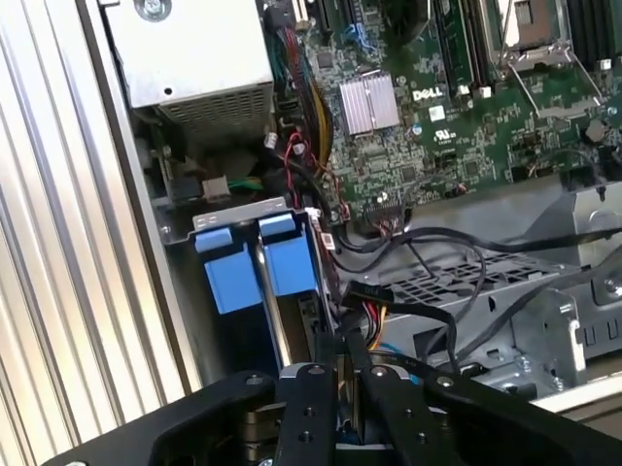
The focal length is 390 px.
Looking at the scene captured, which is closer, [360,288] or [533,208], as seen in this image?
[360,288]

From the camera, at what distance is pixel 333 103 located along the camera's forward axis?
320 millimetres

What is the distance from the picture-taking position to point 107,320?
0.336 meters

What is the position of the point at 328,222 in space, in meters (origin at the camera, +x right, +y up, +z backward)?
(0.015, 0.013, -0.327)

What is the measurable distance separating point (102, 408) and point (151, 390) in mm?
45

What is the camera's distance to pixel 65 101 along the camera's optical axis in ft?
1.039

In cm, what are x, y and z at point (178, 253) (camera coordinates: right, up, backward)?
(-6.4, -0.8, -18.5)

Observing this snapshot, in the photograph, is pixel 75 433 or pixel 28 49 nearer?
pixel 28 49

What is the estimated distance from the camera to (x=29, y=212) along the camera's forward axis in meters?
0.319

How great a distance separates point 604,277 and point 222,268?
0.897 ft

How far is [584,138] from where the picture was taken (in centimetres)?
35.1

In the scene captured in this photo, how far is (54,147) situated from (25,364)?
19.0 cm

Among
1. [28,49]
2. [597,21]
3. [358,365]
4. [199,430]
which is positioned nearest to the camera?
[199,430]

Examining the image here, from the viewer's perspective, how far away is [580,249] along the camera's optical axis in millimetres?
272

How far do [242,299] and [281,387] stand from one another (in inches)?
3.18

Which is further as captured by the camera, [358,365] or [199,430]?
[358,365]

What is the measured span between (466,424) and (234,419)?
0.198ft

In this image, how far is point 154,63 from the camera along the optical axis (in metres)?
0.164

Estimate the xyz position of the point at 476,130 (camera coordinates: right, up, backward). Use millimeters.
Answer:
(147, 95, -340)

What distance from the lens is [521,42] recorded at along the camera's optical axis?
1.097 feet

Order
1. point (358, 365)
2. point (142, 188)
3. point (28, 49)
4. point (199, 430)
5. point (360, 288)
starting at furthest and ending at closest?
point (28, 49) → point (360, 288) → point (142, 188) → point (358, 365) → point (199, 430)

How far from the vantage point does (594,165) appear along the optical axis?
36.0 cm

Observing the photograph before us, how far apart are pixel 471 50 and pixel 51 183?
37.2 centimetres
